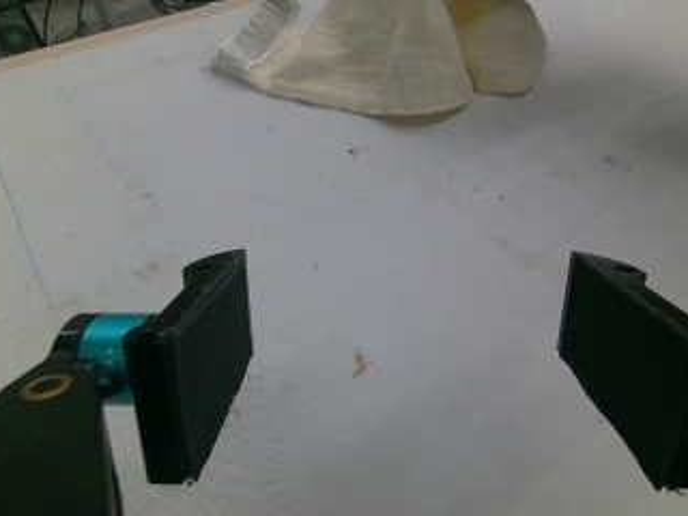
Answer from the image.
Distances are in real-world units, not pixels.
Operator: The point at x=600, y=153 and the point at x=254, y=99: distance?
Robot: 22.0 cm.
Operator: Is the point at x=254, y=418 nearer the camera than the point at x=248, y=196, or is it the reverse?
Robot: The point at x=254, y=418.
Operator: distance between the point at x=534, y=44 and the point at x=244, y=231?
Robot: 22.9 cm.
